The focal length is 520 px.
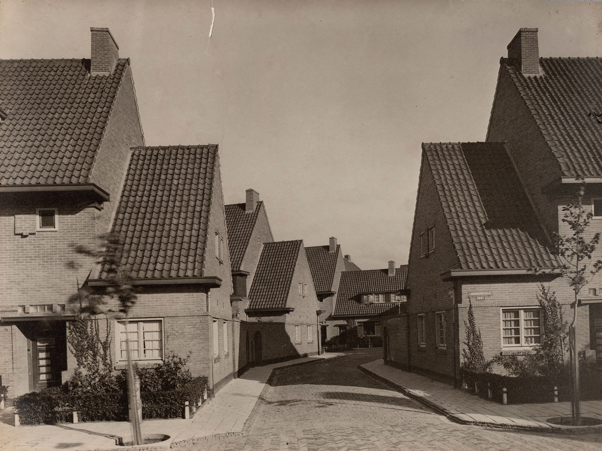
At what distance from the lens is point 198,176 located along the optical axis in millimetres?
17665

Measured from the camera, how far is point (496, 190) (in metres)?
18.5

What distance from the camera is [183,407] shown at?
513 inches

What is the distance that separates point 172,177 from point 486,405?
11.9 meters

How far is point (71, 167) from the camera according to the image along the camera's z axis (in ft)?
48.3

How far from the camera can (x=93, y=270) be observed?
1488 cm

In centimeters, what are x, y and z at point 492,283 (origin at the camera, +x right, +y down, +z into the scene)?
(591, 180, 1601)

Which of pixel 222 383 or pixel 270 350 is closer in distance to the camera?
pixel 222 383

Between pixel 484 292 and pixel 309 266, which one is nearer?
pixel 484 292

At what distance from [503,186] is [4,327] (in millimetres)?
16636

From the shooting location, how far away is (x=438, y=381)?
59.9ft

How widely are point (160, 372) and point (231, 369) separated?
755cm

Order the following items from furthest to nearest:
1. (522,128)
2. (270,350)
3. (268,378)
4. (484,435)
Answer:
1. (270,350)
2. (268,378)
3. (522,128)
4. (484,435)

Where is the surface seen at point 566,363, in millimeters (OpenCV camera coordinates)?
(7974, 4145, 15563)

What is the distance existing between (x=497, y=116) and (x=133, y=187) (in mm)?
14733

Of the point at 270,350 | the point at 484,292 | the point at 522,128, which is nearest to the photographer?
the point at 484,292

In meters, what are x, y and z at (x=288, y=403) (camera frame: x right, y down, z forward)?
(-0.38, 5.36, 15.56)

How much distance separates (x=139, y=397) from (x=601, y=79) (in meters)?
19.3

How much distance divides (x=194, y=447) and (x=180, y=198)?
8684mm

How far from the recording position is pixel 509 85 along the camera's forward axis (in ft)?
65.7

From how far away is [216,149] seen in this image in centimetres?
1862

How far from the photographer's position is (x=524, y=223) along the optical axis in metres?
17.3

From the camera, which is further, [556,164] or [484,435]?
[556,164]
